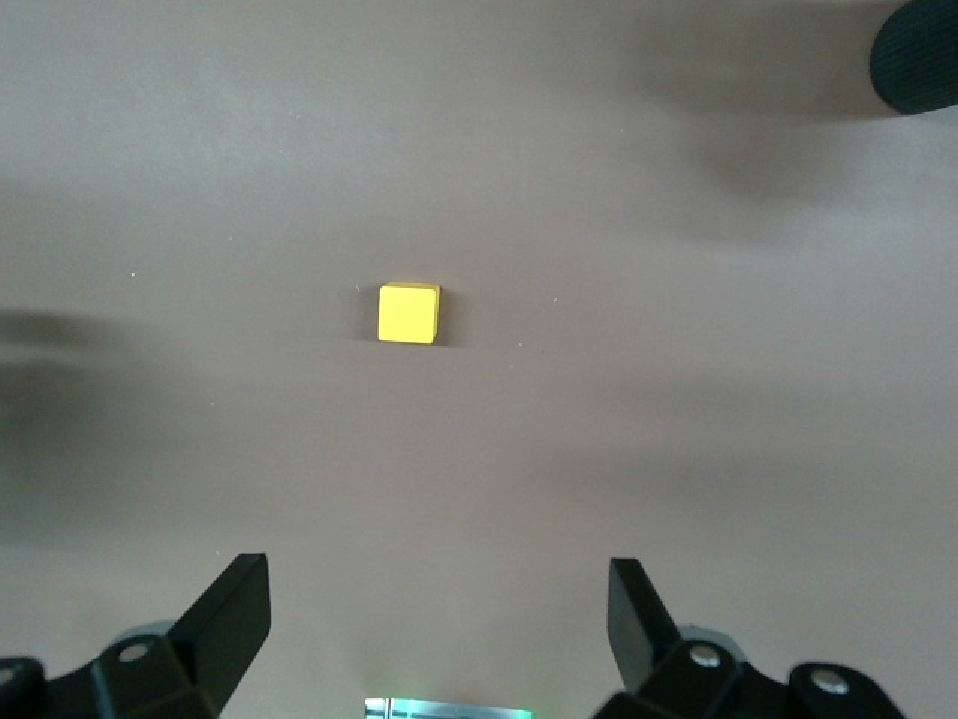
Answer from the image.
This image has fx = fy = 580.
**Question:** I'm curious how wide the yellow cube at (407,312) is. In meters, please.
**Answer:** Around 0.052 m

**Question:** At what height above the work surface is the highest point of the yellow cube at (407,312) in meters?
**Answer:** Around 0.052 m

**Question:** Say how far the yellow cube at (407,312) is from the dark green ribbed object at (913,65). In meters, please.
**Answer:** Around 0.457 m

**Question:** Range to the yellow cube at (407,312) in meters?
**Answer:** Around 0.518 m

